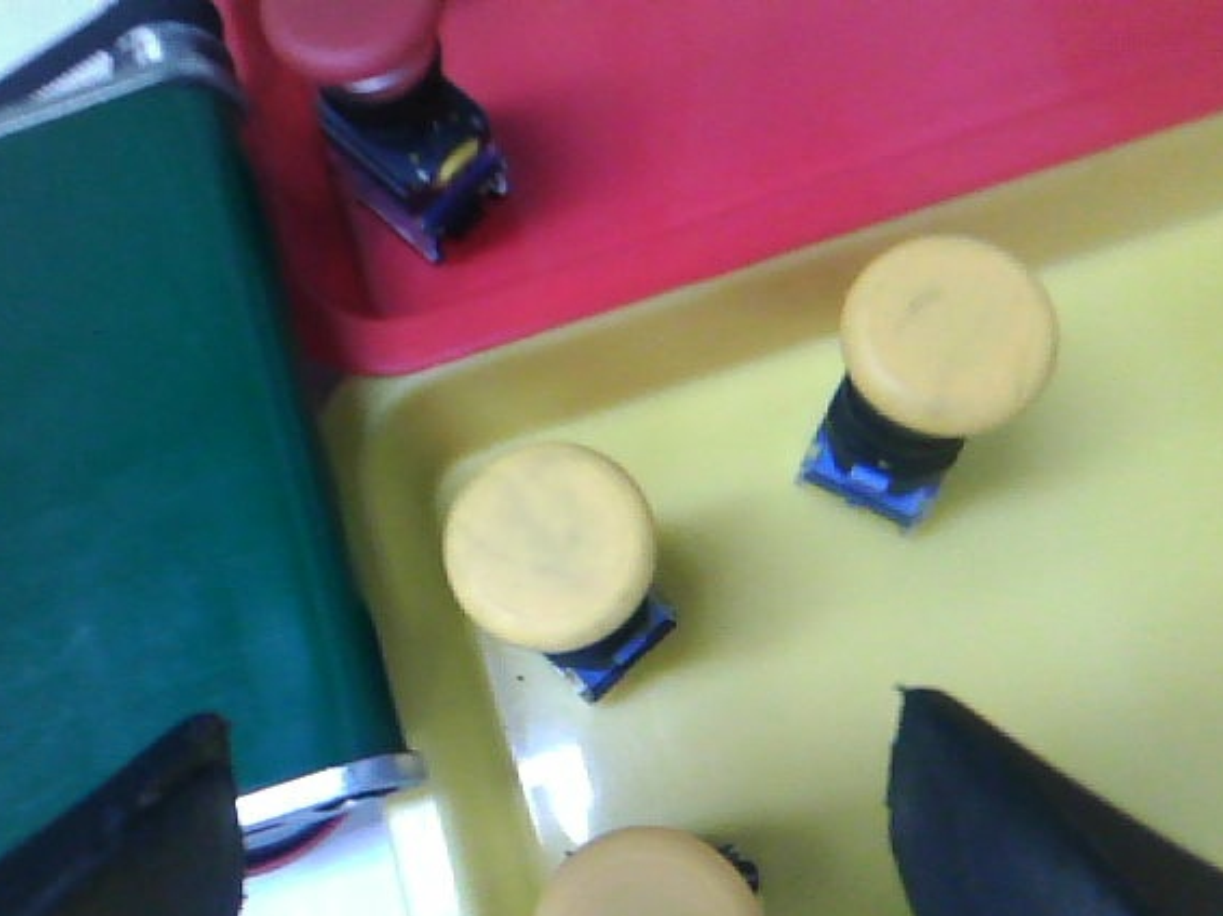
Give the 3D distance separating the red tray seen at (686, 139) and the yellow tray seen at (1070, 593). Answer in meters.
Approximately 0.152 meters.
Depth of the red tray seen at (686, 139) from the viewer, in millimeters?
Close to 290 millimeters.
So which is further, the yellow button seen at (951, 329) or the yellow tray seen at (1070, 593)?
That's the yellow tray.
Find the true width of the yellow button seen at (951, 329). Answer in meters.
Something like 0.037 meters.
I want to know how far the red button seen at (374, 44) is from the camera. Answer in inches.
The depth is 8.5 inches.
